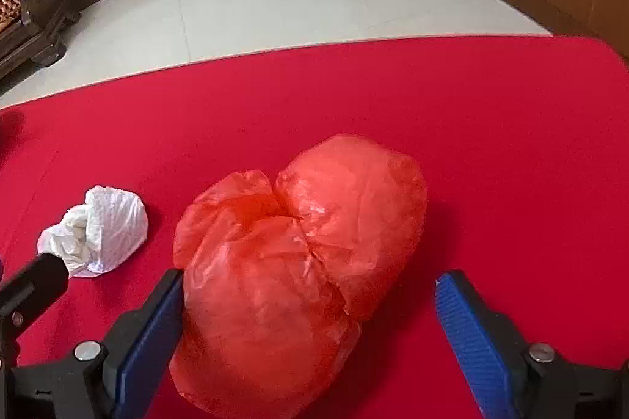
i wonder if the red plastic bag located at column 296, row 279 is wider than 4.7 cm
Answer yes or no.
=> Yes
Tell me the distance from the viewpoint to the red plastic bag located at column 296, row 279. Answer in a sentence.
=> The red plastic bag located at column 296, row 279 has a depth from the camera of 9.3 cm.
